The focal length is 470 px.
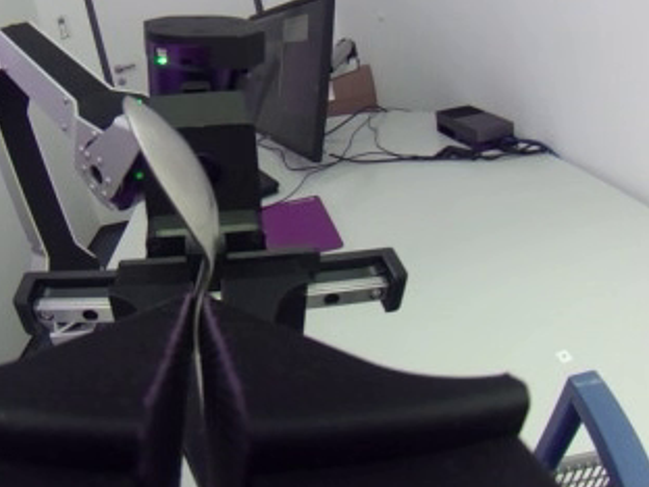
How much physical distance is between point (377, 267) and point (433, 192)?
30.43 inches

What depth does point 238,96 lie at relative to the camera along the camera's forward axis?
17.5 cm

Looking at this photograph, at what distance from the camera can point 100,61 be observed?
2.509m

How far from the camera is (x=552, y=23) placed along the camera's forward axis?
852 millimetres

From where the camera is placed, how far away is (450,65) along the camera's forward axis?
140.1cm

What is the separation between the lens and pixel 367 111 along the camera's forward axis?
166.4 centimetres

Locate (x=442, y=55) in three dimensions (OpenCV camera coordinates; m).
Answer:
(0.410, -0.589, 1.431)

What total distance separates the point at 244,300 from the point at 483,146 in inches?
41.49

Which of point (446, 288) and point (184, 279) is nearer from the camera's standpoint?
point (184, 279)

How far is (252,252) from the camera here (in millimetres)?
184

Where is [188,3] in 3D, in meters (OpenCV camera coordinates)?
(-0.760, -1.429, 2.462)

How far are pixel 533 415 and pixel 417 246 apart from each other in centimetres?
38.3

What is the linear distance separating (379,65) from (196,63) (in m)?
2.044

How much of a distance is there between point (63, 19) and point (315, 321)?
275.1cm

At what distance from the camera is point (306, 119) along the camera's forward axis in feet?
3.430

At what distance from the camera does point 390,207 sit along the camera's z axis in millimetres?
908

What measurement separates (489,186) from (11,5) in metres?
2.550

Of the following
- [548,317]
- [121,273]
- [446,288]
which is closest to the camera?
[121,273]

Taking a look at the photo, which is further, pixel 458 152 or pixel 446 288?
pixel 458 152

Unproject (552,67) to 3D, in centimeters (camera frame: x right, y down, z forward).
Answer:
(52.6, -35.5, 91.0)

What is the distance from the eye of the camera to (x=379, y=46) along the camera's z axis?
2.021m

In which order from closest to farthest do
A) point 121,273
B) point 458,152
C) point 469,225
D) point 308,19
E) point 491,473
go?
point 491,473 < point 121,273 < point 469,225 < point 308,19 < point 458,152

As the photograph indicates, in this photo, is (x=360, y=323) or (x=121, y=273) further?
(x=360, y=323)
